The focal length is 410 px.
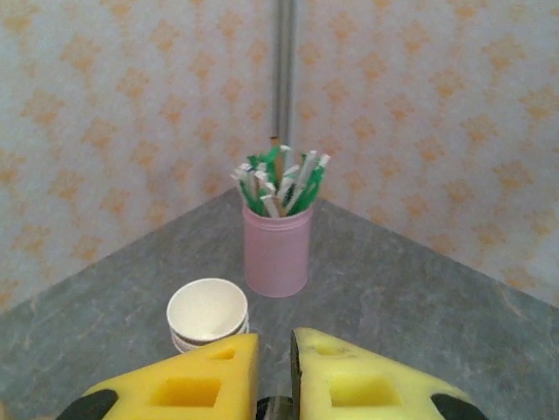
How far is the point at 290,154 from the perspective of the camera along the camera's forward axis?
0.592 metres

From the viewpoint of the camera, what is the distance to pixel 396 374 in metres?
0.071

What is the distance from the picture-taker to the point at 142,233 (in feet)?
2.522

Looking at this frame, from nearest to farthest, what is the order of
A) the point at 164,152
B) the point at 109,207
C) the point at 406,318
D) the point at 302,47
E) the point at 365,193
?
the point at 406,318, the point at 109,207, the point at 164,152, the point at 302,47, the point at 365,193

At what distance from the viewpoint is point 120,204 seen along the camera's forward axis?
705 mm

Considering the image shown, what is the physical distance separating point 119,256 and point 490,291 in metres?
0.640

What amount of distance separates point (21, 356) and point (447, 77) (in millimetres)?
773

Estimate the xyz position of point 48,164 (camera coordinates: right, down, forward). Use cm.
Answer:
(-33.8, -6.7, 58.0)

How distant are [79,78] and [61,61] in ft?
0.114

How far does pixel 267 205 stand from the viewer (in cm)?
54.5

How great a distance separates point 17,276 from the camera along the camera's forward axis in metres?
0.607

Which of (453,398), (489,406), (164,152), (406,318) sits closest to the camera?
(453,398)

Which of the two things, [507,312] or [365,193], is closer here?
[507,312]

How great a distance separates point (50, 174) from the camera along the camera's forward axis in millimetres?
588

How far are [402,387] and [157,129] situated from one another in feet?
2.297

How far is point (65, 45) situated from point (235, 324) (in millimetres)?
434

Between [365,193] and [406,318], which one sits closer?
[406,318]

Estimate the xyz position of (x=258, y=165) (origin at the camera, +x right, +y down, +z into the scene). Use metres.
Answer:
(-0.032, -0.067, 0.606)

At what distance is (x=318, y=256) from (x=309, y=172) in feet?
0.704

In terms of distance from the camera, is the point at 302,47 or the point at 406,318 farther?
the point at 302,47

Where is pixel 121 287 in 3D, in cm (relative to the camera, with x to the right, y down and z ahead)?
(-26.0, 12.7, 66.0)

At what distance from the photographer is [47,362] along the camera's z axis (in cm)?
54.1

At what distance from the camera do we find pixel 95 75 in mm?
581
